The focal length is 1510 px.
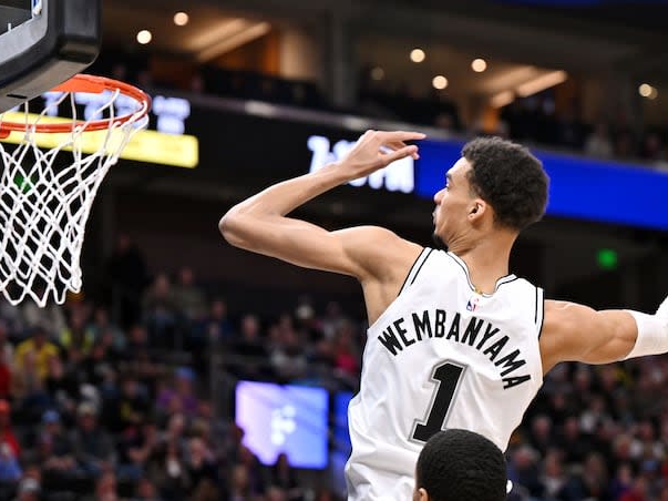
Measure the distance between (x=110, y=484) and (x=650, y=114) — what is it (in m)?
15.5

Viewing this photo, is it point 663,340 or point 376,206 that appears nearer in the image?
point 663,340

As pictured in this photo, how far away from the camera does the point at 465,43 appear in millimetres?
22810

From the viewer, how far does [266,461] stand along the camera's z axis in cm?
1380

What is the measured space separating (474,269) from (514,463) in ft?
36.9

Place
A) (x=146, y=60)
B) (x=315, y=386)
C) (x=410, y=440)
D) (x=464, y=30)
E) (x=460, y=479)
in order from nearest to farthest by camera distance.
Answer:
(x=460, y=479) < (x=410, y=440) < (x=315, y=386) < (x=146, y=60) < (x=464, y=30)

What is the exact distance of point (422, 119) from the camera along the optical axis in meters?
20.7

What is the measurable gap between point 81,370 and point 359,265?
404 inches

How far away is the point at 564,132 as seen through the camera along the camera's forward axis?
20880 mm

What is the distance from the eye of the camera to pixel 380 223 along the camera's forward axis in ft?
71.8

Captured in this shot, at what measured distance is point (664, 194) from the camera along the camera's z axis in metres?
19.6

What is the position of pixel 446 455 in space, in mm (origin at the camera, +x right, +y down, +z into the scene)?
(213, 385, 2837)

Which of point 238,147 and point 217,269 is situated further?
point 217,269

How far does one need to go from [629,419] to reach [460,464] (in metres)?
15.1

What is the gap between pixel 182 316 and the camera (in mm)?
16084

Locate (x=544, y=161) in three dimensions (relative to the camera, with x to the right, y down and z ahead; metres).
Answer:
(2.66, -1.13, 19.03)

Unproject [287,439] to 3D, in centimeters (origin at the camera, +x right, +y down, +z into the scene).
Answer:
(-43, 176, 1401)

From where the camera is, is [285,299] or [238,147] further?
[285,299]

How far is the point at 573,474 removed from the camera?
15093 millimetres

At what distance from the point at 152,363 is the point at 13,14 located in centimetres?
1097

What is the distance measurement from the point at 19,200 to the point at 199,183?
15.6 meters

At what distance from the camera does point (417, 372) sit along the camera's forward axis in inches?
145

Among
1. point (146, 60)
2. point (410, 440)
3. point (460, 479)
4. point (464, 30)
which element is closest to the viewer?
point (460, 479)
